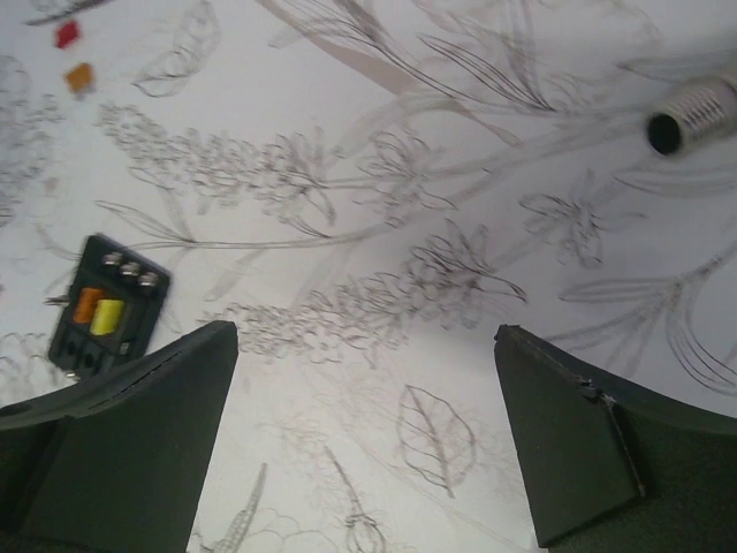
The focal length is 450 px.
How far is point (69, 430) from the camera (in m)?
0.068
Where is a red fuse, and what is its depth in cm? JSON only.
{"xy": [67, 33], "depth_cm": 29.7}
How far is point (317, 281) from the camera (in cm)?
22.5
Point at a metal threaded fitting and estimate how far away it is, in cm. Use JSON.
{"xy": [697, 115], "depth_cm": 13.7}
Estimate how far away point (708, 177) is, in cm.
17.0
